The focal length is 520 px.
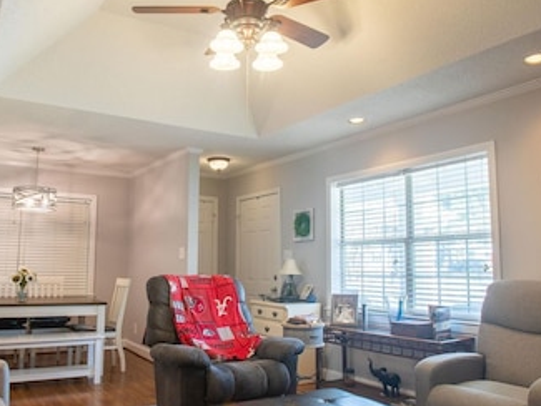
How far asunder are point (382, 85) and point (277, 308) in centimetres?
247

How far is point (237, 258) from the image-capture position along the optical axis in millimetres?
7082

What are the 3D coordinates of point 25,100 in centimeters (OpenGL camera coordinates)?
(-193, 81, -408)

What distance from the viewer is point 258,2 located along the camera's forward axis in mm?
2761

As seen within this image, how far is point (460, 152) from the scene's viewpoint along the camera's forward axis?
14.0ft

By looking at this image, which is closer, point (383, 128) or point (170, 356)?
point (170, 356)

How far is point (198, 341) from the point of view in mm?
3825

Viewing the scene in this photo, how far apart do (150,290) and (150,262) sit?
252cm

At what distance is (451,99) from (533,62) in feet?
2.54

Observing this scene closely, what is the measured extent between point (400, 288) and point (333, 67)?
2.04m

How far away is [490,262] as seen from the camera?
4.05 meters

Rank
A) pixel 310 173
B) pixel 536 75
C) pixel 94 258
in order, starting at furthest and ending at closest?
pixel 94 258
pixel 310 173
pixel 536 75

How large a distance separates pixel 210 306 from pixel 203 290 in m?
0.15

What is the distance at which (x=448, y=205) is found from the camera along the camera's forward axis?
441 centimetres

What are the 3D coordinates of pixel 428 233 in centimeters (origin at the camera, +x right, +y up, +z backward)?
(135, -27, -453)

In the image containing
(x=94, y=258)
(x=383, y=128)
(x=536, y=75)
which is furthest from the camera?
(x=94, y=258)

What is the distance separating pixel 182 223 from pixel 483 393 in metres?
3.63

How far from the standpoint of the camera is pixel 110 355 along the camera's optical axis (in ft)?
20.7

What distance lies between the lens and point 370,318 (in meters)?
4.87

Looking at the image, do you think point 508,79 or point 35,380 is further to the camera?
point 35,380

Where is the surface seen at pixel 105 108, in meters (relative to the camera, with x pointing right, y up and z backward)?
(-1.40, 0.80, -4.40)

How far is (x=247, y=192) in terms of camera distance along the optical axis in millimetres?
6928

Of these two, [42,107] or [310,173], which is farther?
[310,173]
